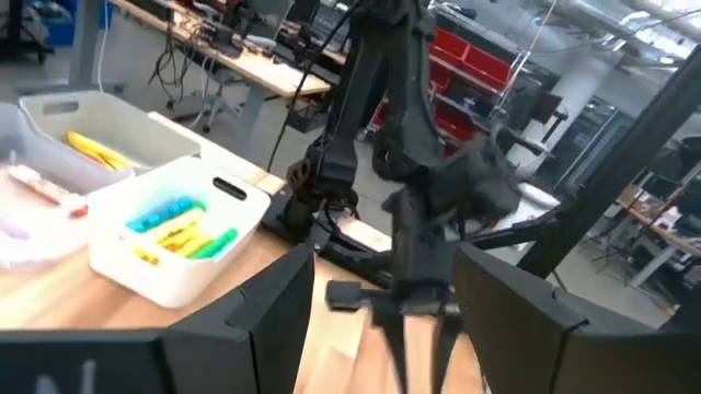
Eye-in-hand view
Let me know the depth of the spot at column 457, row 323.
0.32 metres
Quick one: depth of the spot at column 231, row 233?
0.51 metres
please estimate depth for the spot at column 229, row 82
2.88 metres
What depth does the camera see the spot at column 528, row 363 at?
0.07 metres
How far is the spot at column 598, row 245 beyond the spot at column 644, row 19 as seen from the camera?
0.79 metres
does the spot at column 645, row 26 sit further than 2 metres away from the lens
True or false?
true
